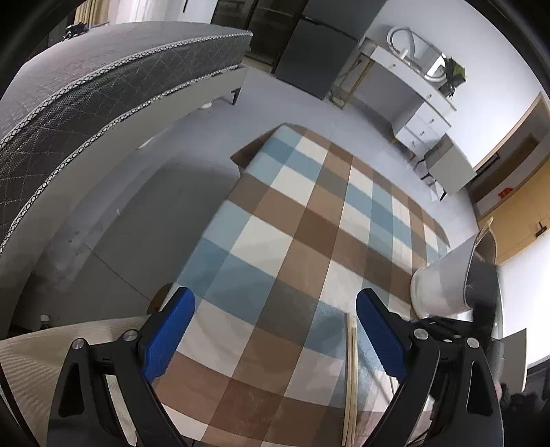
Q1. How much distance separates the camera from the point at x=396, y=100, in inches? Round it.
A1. 62 inches

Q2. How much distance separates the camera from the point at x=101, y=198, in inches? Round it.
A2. 21 inches

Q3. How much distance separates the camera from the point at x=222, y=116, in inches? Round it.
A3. 37 inches

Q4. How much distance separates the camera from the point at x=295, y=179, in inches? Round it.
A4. 13 inches

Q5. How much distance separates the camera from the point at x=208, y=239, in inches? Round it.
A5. 10 inches

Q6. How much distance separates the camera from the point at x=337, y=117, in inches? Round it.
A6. 56 inches

